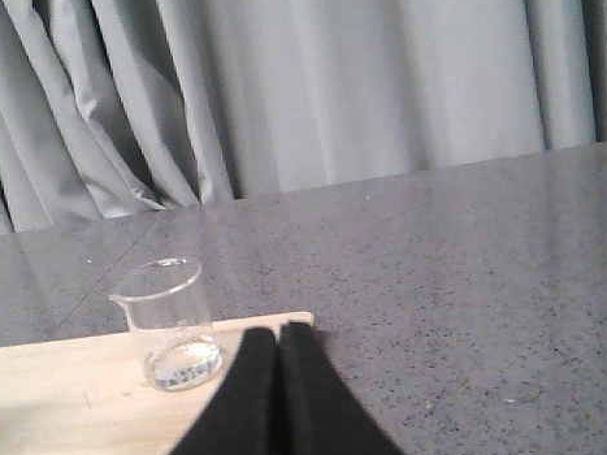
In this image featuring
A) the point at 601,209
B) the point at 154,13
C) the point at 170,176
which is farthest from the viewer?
the point at 170,176

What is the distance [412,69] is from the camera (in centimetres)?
68.3

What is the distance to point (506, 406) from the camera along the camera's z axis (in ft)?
1.058

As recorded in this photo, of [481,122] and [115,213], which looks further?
[115,213]

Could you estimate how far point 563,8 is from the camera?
2.043ft

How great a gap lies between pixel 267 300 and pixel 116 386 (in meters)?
0.139

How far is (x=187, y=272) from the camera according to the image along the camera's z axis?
1.246ft

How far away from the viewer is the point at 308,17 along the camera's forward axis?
66.2 centimetres

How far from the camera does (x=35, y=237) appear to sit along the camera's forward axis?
2.476ft

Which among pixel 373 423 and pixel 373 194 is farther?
pixel 373 194

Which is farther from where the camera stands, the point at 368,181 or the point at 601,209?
the point at 368,181

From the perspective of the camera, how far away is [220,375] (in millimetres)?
366

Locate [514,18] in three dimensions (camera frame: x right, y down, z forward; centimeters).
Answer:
(21.0, -20.8, 63.6)

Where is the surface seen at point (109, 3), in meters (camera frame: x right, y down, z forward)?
(-0.203, -0.235, 0.656)

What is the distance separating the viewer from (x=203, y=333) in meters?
0.382

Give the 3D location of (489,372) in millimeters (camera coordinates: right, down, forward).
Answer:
(99, 77, 350)

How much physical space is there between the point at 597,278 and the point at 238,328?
0.233 meters

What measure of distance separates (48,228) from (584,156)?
24.11 inches

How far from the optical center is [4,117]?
724mm

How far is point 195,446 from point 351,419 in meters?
0.020

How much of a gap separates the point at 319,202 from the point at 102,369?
0.333 m

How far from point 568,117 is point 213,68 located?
38.7 cm

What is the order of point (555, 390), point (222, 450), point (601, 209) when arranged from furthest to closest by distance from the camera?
point (601, 209)
point (555, 390)
point (222, 450)
